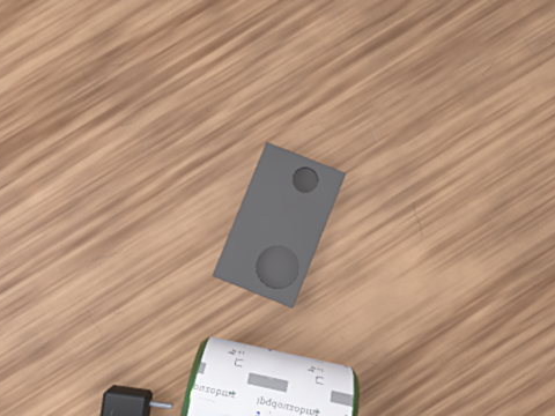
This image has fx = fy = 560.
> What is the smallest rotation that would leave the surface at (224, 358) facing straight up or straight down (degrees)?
55
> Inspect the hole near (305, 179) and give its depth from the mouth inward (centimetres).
0.9
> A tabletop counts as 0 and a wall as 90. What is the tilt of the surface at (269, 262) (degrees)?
0
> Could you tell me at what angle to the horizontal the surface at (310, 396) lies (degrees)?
33
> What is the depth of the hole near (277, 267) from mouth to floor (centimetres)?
0.6
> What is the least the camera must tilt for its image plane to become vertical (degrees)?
87
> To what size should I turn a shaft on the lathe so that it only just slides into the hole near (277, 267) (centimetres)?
3.2
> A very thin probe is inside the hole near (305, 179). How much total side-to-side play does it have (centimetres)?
2.0
